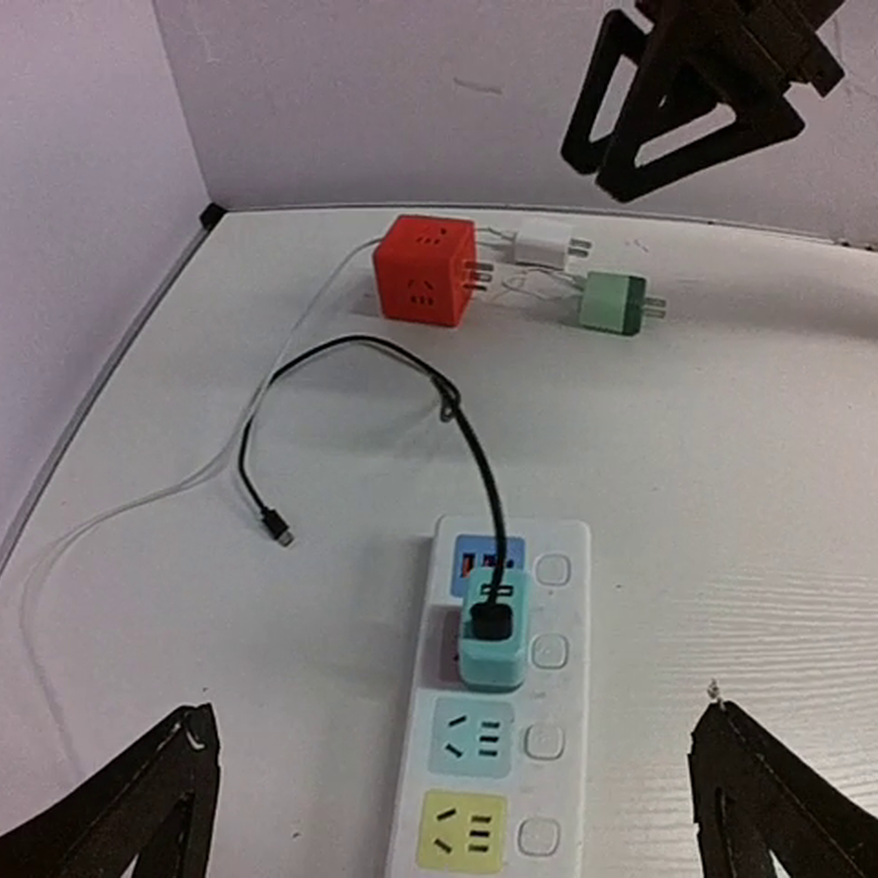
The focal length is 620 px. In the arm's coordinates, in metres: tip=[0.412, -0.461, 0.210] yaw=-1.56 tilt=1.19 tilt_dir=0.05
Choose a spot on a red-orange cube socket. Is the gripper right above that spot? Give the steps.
Red-orange cube socket: pixel (427, 255)
Going straight down, the gripper lands at: (487, 836)
Offset right in the image ≈ -0.030 m
Offset up in the image ≈ 0.341 m
Image right, in the arm's axes = (cos(yaw), sin(yaw)) = (cos(-1.56), sin(-1.56)) = (0.011, -1.000)
Image up, in the arm's axes = (-sin(yaw), cos(yaw)) = (1.000, 0.011)
Move = offset right × image right + offset up × image up = -0.030 × (0.011, -1.000) + 0.341 × (1.000, 0.011) = (0.341, 0.034) m
Goal = tip + move = (0.412, -0.461) + (0.341, 0.034) = (0.753, -0.427) m
Distance to move = √(0.341² + 0.034²) = 0.343 m
Lined up (within 0.02 m)? 0.343 ≥ 0.02, so no
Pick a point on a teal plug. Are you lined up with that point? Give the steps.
Teal plug: pixel (492, 666)
Going straight down, the gripper lands at: (487, 836)
Offset right in the image ≈ 0.005 m
Offset up in the image ≈ 0.064 m
Image right, in the arm's axes = (cos(yaw), sin(yaw)) = (cos(-1.56), sin(-1.56)) = (0.011, -1.000)
Image up, in the arm's axes = (-sin(yaw), cos(yaw)) = (1.000, 0.011)
Move = offset right × image right + offset up × image up = 0.005 × (0.011, -1.000) + 0.064 × (1.000, 0.011) = (0.064, -0.004) m
Goal = tip + move = (0.412, -0.461) + (0.064, -0.004) = (0.476, -0.465) m
Distance to move = √(0.064² + (-0.004)²) = 0.064 m
Lined up (within 0.02 m)? 0.064 ≥ 0.02, so no
